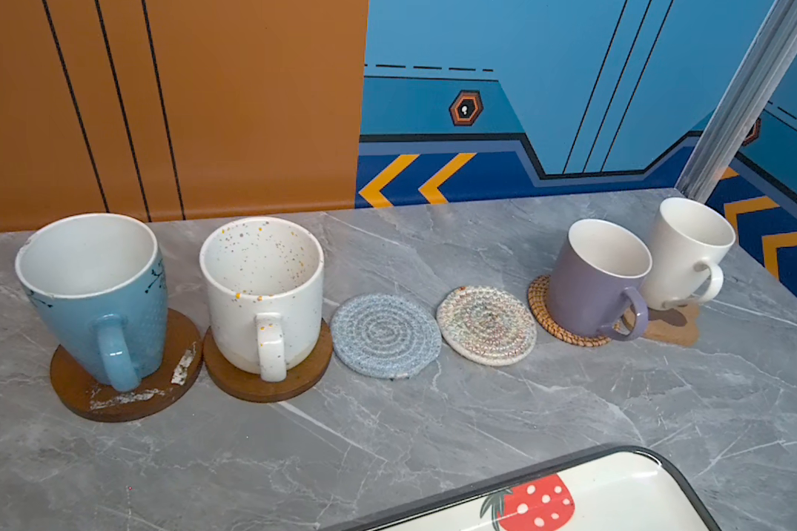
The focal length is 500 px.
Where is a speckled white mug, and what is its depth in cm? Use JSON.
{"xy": [263, 259], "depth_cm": 42.8}
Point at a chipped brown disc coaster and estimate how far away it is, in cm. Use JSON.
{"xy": [85, 394], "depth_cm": 38.2}
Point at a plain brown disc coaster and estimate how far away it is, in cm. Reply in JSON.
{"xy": [239, 383], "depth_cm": 41.4}
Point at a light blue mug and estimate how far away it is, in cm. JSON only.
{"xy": [90, 271], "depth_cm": 37.3}
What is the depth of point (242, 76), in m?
0.506
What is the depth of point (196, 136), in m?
0.529
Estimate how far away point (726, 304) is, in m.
0.636
